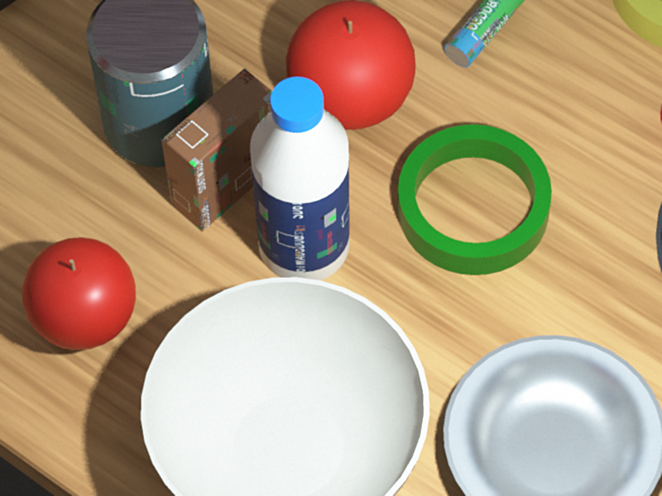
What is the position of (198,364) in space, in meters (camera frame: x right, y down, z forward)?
(-0.080, 0.070, 1.397)

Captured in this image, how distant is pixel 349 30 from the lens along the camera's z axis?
145.0cm

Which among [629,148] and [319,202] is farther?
[629,148]

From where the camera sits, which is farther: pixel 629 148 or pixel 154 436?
pixel 629 148

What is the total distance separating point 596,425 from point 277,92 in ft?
0.94

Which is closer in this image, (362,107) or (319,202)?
(319,202)

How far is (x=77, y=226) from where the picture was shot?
147.8cm

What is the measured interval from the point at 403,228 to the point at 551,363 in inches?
5.29

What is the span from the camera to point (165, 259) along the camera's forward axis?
57.70 inches

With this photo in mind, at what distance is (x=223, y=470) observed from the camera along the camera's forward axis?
1.39 meters

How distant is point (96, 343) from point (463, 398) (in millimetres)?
226

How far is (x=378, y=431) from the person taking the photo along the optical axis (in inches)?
54.81

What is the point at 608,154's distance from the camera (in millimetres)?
1498

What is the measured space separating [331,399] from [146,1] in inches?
10.68

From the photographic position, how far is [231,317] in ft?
4.58

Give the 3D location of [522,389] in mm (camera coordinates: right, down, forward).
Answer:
(117, 87, 1411)

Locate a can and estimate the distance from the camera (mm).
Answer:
(147, 71), 1403 mm

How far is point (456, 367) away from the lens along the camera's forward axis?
1427 mm
